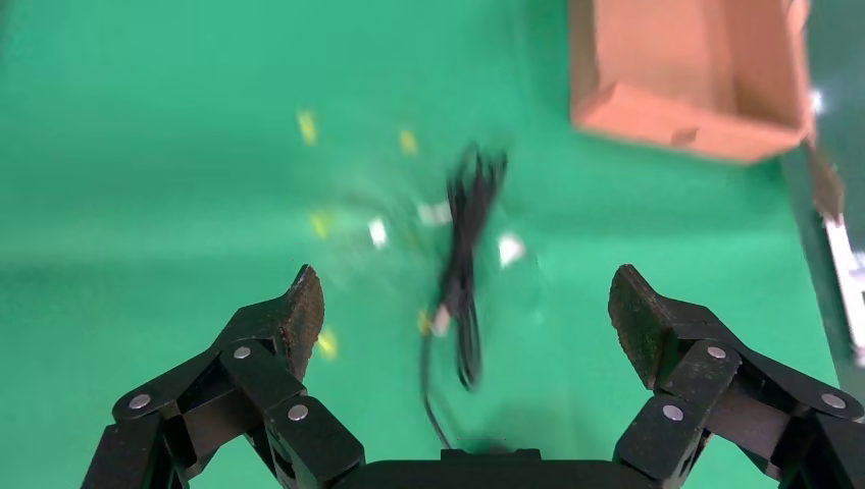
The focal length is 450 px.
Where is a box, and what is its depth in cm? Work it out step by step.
Location: (694, 71)
Edge pixels: (570, 81), (809, 81)
Apparent size = 809 - 570 = 239 px
Physical size ≈ 19.8 cm
Depth = focal length * physical size / apparent size = 450 * 19.8 / 239 = 37.3 cm
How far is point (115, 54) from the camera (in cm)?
27.3
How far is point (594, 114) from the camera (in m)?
0.330
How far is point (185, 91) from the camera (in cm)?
27.8
